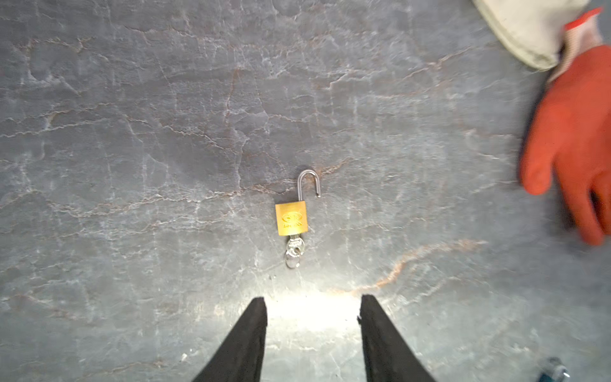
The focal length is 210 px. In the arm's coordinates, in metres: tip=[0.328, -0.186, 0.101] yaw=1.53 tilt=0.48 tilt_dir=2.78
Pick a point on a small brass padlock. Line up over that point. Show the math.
Small brass padlock: pixel (291, 215)
Where the gripper would land: (290, 251)
Gap right in the image: about 0.001 m
Gap up in the image: about 0.029 m
Image right, in the arm's axes = (cos(yaw), sin(yaw)) = (cos(1.53), sin(1.53)) = (0.041, 0.999)
Image up, in the arm's axes = (-sin(yaw), cos(yaw)) = (-0.999, 0.041)
Move = gap right * image right + gap up * image up = 0.001 * (0.041, 0.999) + 0.029 * (-0.999, 0.041) = (-0.029, 0.002) m
New position = tip + move = (0.328, -0.186) + (-0.029, 0.002) = (0.299, -0.184) m
Distance to move = sqrt((-0.029)^2 + 0.002^2) = 0.029 m
Already lined up (within 0.02 m)? 0.029 >= 0.02, so no
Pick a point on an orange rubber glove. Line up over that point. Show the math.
Orange rubber glove: pixel (554, 152)
Where the gripper would land: (290, 251)
Gap right in the image: about 0.251 m
Gap up in the image: about 0.081 m
Image right, in the arm's axes = (cos(yaw), sin(yaw)) = (cos(1.53), sin(1.53)) = (0.041, 0.999)
Image up, in the arm's axes = (-sin(yaw), cos(yaw)) = (-0.999, 0.041)
Move = gap right * image right + gap up * image up = 0.251 * (0.041, 0.999) + 0.081 * (-0.999, 0.041) = (-0.071, 0.254) m
New position = tip + move = (0.328, -0.186) + (-0.071, 0.254) = (0.257, 0.068) m
Distance to move = sqrt((-0.071)^2 + 0.254^2) = 0.264 m
Already lined up (within 0.02 m)? 0.264 >= 0.02, so no
